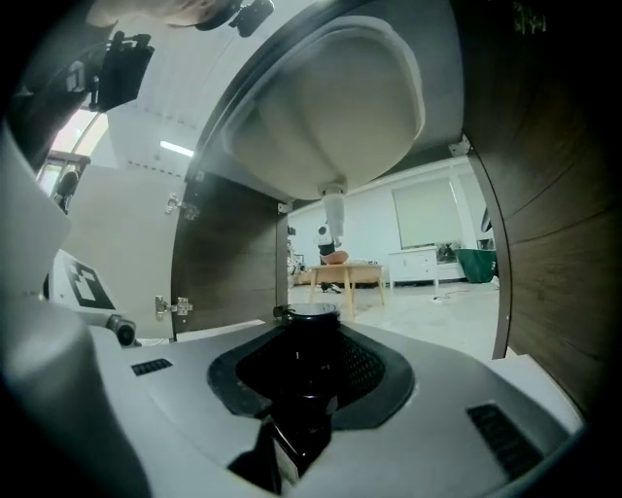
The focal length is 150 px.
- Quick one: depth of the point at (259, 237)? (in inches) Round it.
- Close to 23 in.
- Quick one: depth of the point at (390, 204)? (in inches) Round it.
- Close to 140 in.
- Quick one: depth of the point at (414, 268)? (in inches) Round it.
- Close to 102 in.
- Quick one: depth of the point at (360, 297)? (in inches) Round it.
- Close to 87 in.
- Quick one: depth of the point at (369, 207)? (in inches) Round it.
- Close to 152 in.
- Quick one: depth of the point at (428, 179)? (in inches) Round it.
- Close to 115 in.
